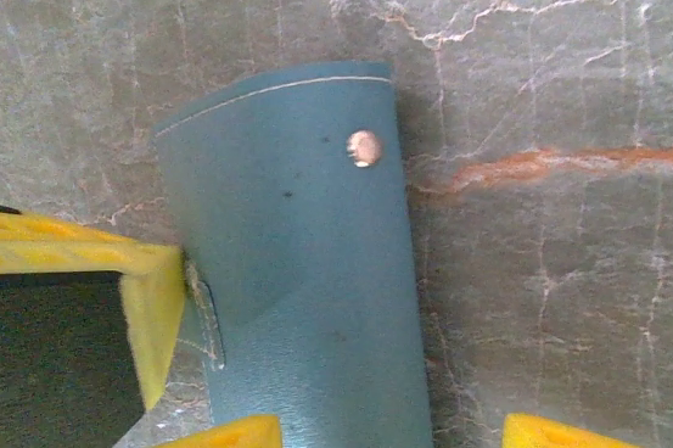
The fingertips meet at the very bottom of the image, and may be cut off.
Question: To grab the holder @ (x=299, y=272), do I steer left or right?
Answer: Left.

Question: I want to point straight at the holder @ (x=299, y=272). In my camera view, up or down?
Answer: Up.

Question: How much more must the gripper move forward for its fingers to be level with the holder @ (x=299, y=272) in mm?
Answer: About 14 millimeters.

